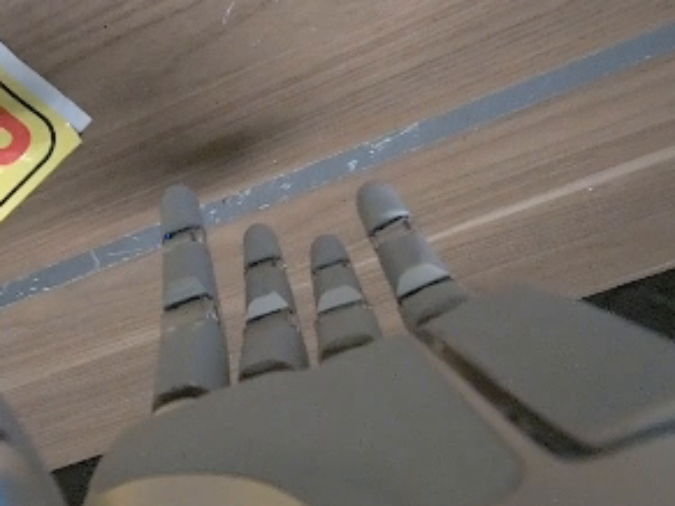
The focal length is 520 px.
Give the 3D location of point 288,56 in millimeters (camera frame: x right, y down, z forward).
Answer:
(-22, -78, 225)

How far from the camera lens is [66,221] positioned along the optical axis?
239 mm

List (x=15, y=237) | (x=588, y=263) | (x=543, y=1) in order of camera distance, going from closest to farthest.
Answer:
(x=15, y=237), (x=543, y=1), (x=588, y=263)

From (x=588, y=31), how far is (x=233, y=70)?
0.171 meters

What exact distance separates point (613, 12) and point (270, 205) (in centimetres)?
17.6

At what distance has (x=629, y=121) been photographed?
13.89 inches

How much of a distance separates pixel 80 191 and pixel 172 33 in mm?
87

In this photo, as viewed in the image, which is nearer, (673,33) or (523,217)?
(673,33)

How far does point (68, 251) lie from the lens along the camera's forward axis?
254 millimetres

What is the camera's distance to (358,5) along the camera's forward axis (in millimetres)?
222

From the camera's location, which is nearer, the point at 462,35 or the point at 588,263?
the point at 462,35

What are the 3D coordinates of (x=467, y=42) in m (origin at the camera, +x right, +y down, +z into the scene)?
(0.054, -0.088, 0.261)

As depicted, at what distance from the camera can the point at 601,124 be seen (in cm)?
34.5

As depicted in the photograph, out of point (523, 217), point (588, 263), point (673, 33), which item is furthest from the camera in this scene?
point (588, 263)

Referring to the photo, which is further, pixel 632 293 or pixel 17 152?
pixel 632 293

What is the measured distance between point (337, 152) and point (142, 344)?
0.185 metres

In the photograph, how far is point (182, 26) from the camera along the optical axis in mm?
194

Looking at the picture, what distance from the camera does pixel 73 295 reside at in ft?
0.923

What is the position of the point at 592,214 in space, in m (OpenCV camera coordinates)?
(0.164, -0.024, 0.420)

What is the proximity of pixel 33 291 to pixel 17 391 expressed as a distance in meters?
0.115

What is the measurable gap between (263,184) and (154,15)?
0.350 feet

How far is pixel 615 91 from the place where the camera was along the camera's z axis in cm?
32.7

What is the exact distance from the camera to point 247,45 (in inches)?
8.36
